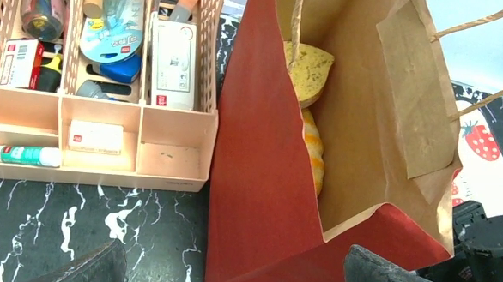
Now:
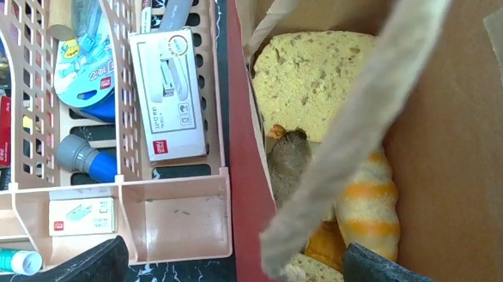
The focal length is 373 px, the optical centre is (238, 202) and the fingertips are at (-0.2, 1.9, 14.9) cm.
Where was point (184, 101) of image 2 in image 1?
[184, 71]
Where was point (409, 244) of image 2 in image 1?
[330, 177]
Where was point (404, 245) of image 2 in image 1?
[327, 178]
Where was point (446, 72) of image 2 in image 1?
[357, 59]
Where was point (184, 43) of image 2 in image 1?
[190, 33]
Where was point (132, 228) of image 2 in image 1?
[135, 151]
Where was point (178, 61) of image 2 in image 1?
[185, 44]
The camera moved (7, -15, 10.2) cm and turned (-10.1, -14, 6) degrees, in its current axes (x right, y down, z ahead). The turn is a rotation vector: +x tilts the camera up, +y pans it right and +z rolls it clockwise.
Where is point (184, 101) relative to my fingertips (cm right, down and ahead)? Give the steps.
Same point in image 1: (184, 71)
Lens distortion: small
Without the rotation = (184, 71) rotated by (10.1, 14, -6) degrees = (257, -5)
Parallax in y = -5 - 101 = -106 px
Pixels from centre = -5 - 202 = -207 px
Depth = (focal length * move down - pixels from centre * move ahead) / parallax = (373 * (-15) - (-207) * 10.2) / (-106) = (-5595 - (-2111.4)) / (-106) = -3483.6 / (-106) = 32.9 cm
Right of the camera = (x - centre x) * depth / focal length = (184 - 238) * 32.9 / 373 = -4.8 cm
Down from the camera = (y - centre y) * depth / focal length = (101 - 202) * 32.9 / 373 = -8.9 cm
Offset = (right, down, depth) - fingertips = (-4.8, -8.9, 32.9) - (-0.2, 1.9, 14.9) = (-4.6, -10.8, 18.0) cm
Between the fingers? no
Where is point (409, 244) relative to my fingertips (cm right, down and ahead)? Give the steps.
Same point in image 1: (330, 177)
Lens distortion: small
Without the rotation = (330, 177) rotated by (10.1, 14, -6) degrees = (433, 87)
Parallax in y = 87 - 244 = -157 px
Pixels from centre = 87 - 202 = -115 px
Depth = (focal length * move down - pixels from centre * move ahead) / parallax = (373 * (-15) - (-115) * 10.2) / (-157) = (-5595 - (-1173)) / (-157) = -4422 / (-157) = 28.2 cm
Right of the camera: about 13.1 cm
Down from the camera: about 3.2 cm
Offset = (right, down, depth) - fingertips = (13.1, 3.2, 28.2) - (-0.2, 1.9, 14.9) = (13.3, 1.3, 13.3) cm
Between the fingers? no
